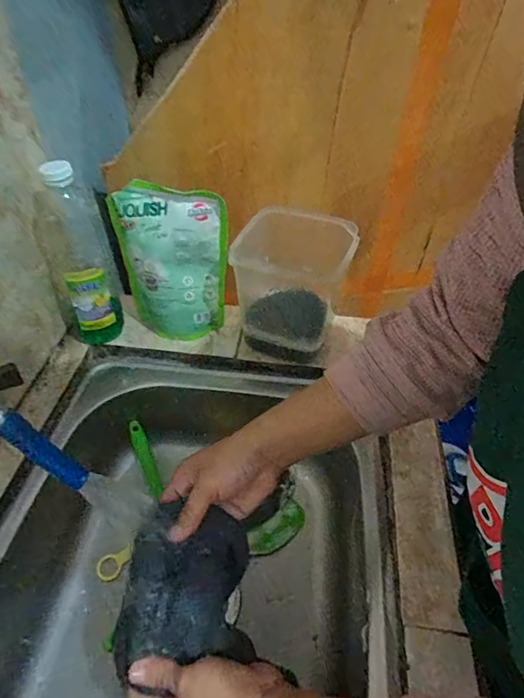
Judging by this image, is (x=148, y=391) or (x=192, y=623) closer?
(x=192, y=623)

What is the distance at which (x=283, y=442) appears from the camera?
402 millimetres

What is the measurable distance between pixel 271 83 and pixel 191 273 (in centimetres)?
28.8

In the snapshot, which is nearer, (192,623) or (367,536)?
(192,623)

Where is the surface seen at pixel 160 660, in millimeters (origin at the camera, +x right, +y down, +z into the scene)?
(-81, 248, 362)

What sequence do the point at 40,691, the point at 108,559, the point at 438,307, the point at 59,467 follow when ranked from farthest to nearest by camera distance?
the point at 108,559 → the point at 40,691 → the point at 438,307 → the point at 59,467

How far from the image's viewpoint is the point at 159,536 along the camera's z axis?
38.6cm

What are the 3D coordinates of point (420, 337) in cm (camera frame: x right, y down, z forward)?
(13.1, -1.0, 37.3)

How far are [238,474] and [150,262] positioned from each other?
289mm

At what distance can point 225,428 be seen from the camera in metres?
0.626

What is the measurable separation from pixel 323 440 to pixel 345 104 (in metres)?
0.489

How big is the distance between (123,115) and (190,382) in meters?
0.528

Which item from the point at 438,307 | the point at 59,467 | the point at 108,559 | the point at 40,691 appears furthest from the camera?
the point at 108,559

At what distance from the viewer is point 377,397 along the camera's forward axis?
38.9cm

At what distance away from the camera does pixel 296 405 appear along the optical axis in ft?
1.342

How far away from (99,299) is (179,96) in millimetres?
275

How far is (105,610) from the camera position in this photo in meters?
0.537

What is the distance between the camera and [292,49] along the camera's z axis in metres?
0.587

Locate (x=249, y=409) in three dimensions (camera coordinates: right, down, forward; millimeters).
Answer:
(-17, 81, 606)

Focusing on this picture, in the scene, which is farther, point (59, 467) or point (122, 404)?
point (122, 404)

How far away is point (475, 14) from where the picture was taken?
60.9cm

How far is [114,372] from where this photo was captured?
2.011 feet

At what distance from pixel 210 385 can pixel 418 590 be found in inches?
13.02
